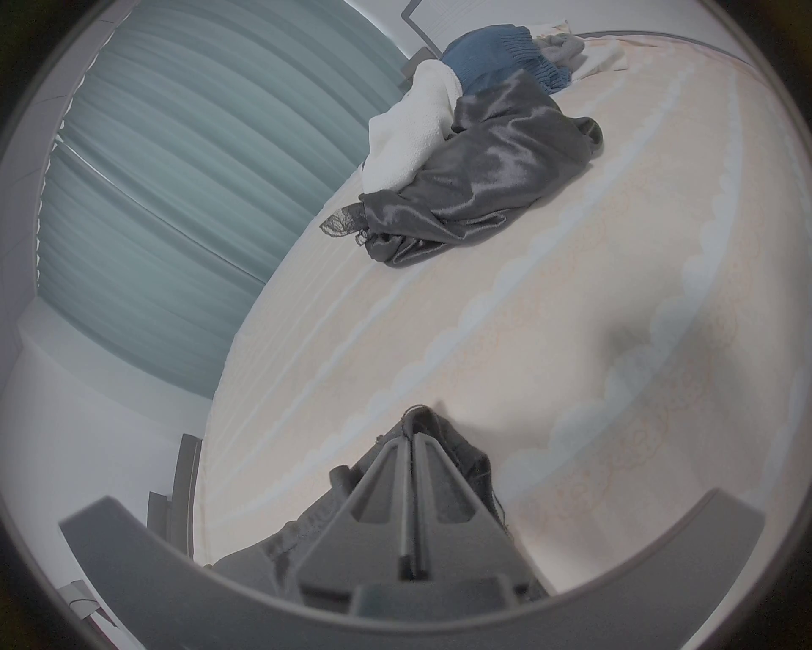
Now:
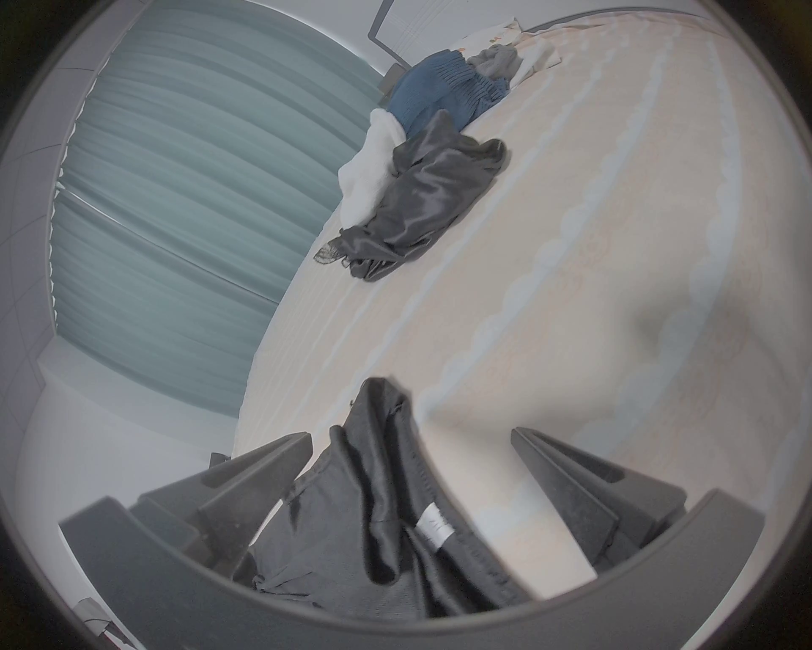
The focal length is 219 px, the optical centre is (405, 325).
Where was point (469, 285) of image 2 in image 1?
[587, 294]
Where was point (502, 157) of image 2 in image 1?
[598, 140]
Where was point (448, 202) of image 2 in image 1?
[539, 172]
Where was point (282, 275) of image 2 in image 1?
[274, 254]
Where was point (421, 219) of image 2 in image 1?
[499, 187]
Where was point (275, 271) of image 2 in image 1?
[267, 249]
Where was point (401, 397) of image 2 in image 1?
[473, 462]
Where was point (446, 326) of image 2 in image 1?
[554, 353]
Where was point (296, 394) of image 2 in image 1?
[279, 399]
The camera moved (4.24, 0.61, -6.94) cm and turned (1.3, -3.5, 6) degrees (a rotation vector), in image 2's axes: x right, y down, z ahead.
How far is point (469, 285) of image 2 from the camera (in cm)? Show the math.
Match in image 1: (587, 294)
Lens distortion: too large to triangulate
Estimated depth ≈ 14.7 cm
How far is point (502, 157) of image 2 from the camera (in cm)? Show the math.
Match in image 1: (598, 140)
Lens distortion: too large to triangulate
Estimated depth ≈ 15.7 cm
